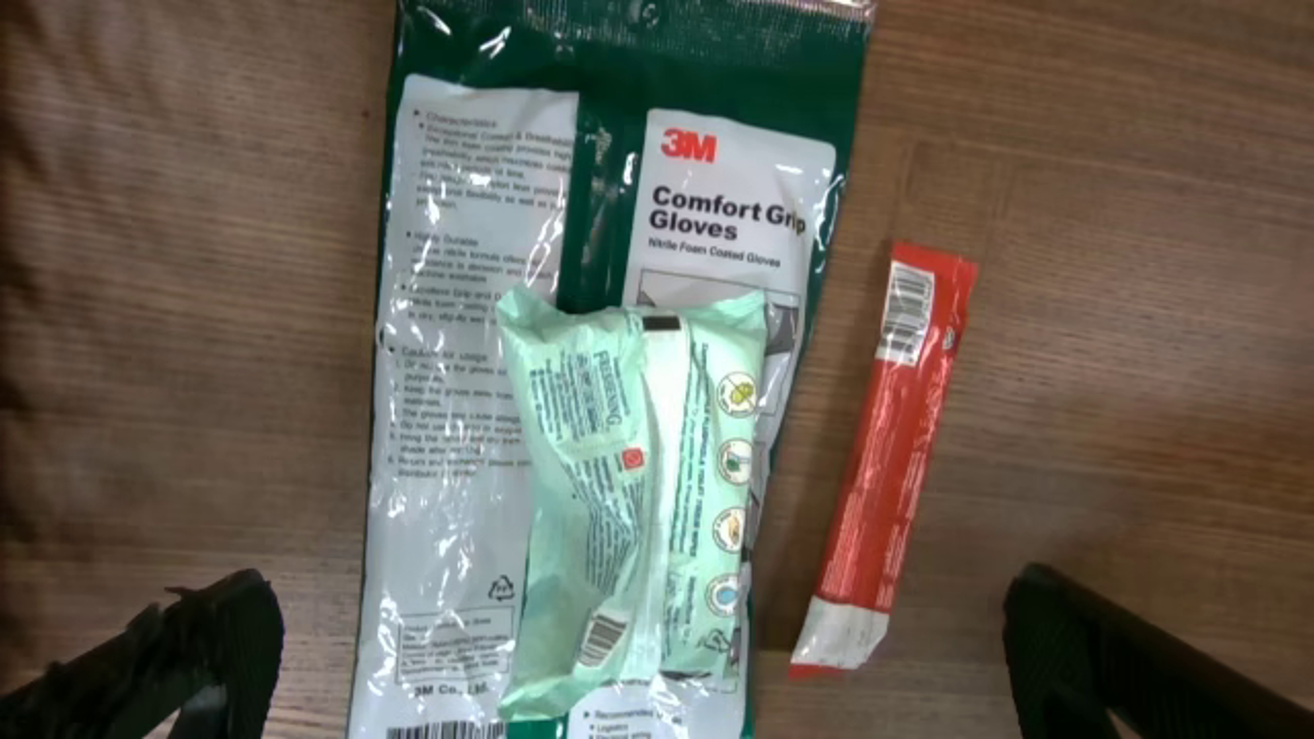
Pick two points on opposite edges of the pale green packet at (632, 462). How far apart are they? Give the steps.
Physical size ≈ 10.9 cm
Opposite edges: (632, 308), (634, 677)
Size in pixels = √((634 − 632)² + (677 − 308)²) = 369 px
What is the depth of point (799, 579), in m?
0.237
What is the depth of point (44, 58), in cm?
18.8
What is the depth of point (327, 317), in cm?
20.6
